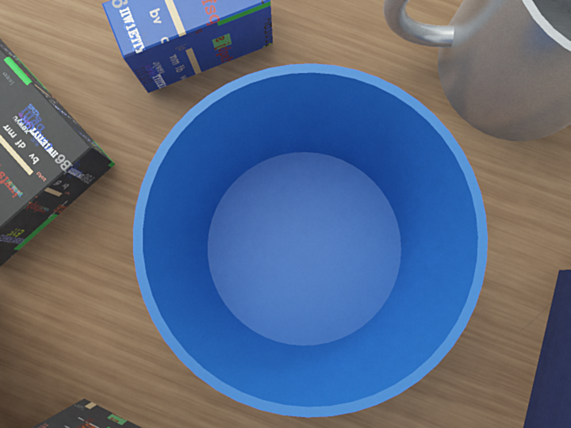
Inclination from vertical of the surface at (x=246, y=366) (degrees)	11
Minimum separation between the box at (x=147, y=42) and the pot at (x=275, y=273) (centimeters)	4.2
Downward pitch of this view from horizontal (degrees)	83
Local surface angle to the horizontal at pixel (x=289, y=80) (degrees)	83
